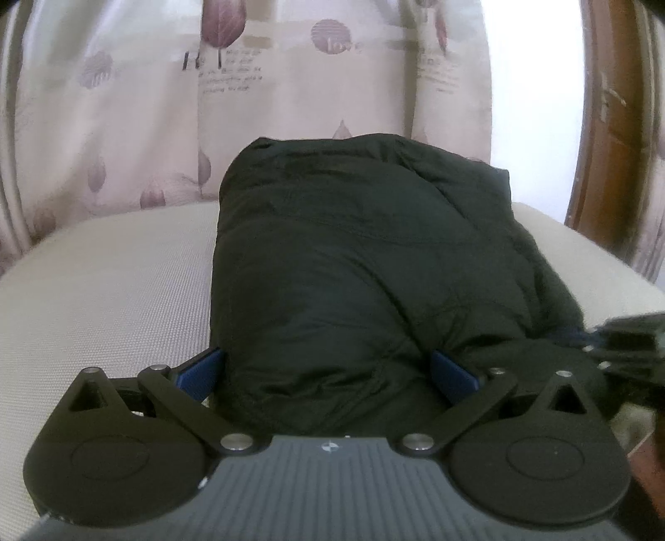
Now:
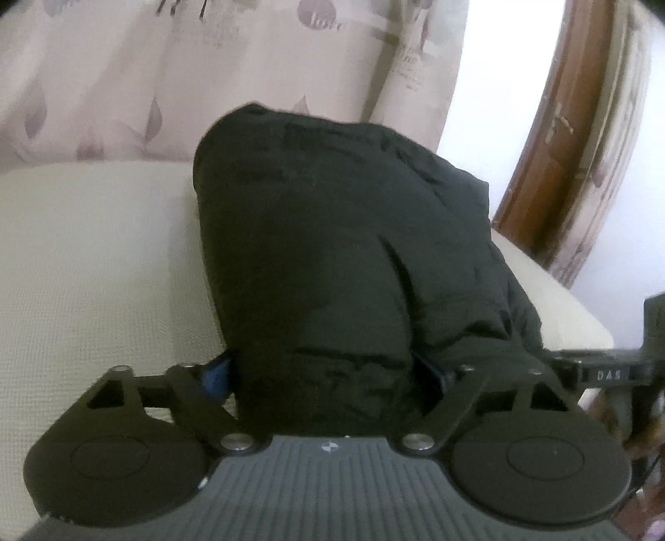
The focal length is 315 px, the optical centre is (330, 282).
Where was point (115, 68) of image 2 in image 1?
[159, 125]
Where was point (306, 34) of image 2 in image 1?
[327, 60]
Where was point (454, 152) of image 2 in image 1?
[509, 152]
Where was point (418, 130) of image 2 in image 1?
[465, 134]
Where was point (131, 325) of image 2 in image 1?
[166, 341]
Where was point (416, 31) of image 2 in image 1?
[430, 31]
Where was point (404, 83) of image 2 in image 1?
[434, 87]
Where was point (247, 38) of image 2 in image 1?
[271, 77]
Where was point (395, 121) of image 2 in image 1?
[436, 129]
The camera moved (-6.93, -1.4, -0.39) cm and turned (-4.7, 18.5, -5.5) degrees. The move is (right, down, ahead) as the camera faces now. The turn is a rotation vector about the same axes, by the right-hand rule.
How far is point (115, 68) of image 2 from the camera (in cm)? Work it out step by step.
Match in image 1: (159, 125)
Lens distortion: too large to triangulate
Depth by eye ≈ 33.3 cm
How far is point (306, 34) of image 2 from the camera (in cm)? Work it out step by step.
Match in image 1: (327, 60)
Lens distortion: too large to triangulate
Depth by eye ≈ 43.5 cm
